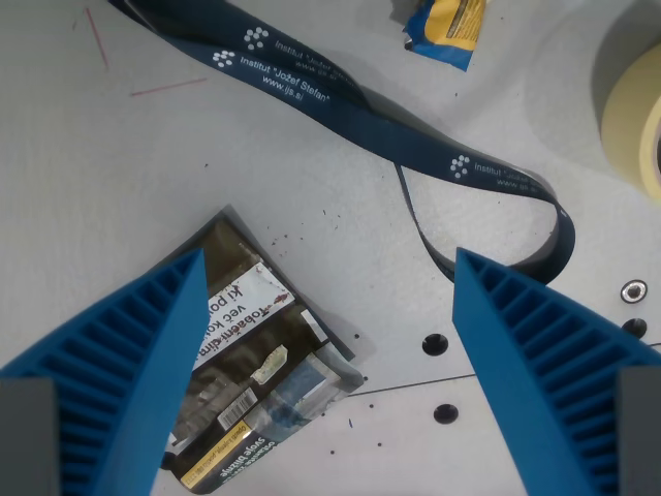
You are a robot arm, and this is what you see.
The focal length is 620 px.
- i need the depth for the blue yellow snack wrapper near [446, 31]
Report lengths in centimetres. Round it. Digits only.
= 32
